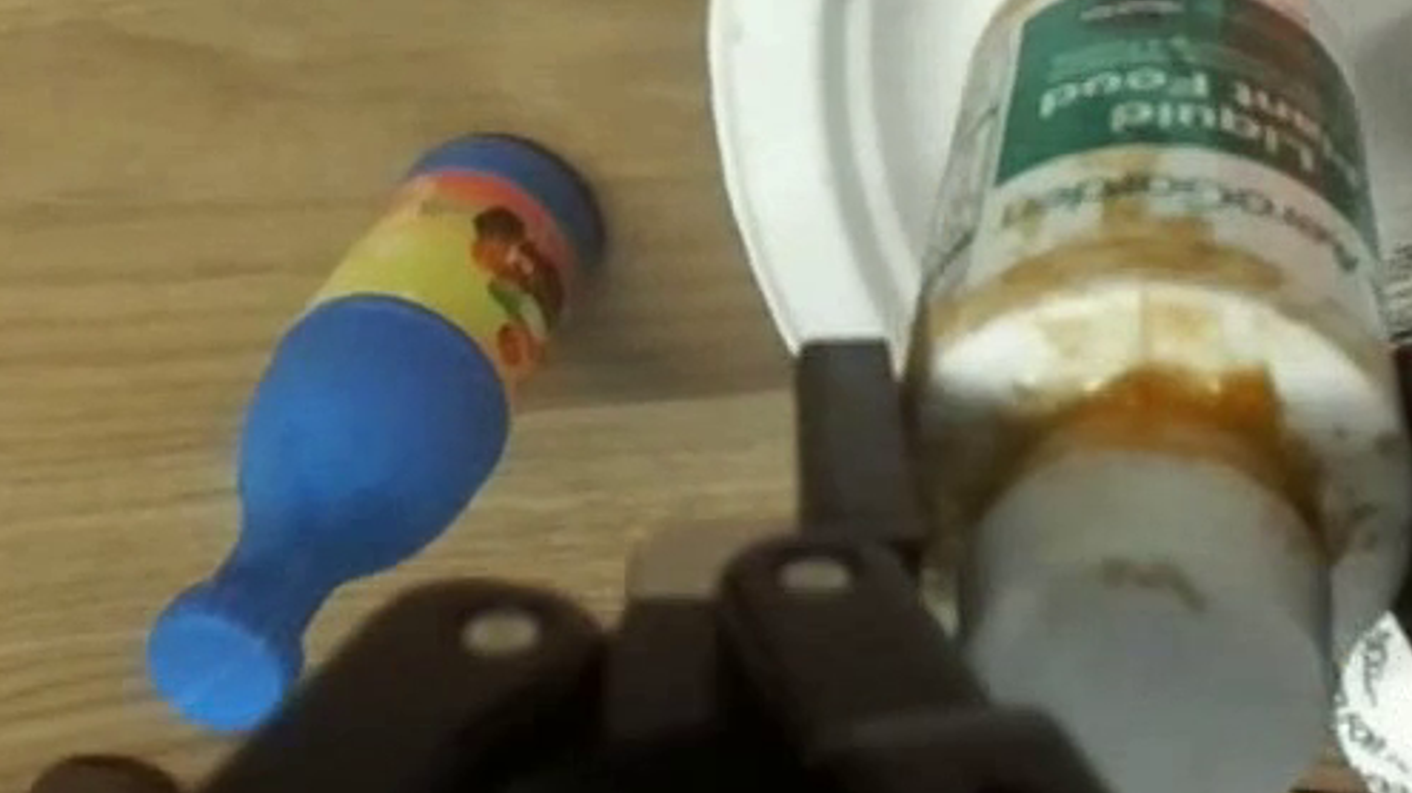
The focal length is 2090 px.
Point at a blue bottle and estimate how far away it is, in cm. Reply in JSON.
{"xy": [375, 423], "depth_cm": 25.9}
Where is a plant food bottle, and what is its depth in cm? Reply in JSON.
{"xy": [1162, 443], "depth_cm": 15.2}
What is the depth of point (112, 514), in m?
0.370
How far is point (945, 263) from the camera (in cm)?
17.7
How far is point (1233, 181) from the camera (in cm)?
17.0
